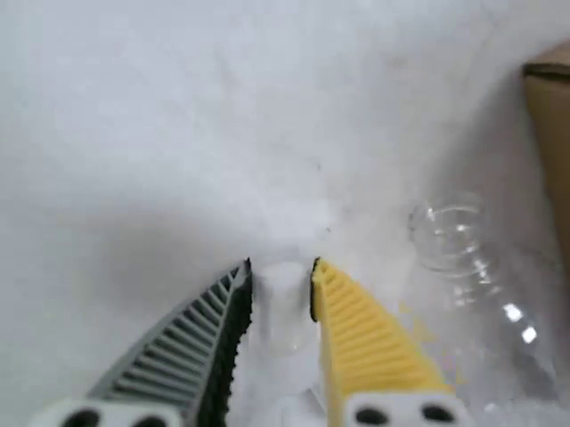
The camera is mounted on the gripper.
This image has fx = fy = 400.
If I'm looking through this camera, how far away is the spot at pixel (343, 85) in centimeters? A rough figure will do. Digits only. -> 11
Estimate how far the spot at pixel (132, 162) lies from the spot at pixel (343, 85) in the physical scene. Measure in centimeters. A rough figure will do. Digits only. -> 6
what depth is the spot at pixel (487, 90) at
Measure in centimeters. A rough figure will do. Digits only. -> 11
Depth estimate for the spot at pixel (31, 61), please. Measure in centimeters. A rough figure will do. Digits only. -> 10
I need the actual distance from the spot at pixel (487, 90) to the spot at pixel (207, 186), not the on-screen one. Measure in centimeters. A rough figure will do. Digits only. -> 8
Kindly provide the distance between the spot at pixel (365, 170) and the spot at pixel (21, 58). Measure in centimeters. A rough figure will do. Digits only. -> 10
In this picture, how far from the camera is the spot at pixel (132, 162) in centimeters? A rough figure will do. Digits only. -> 11
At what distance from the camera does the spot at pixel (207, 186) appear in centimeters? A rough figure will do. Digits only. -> 12
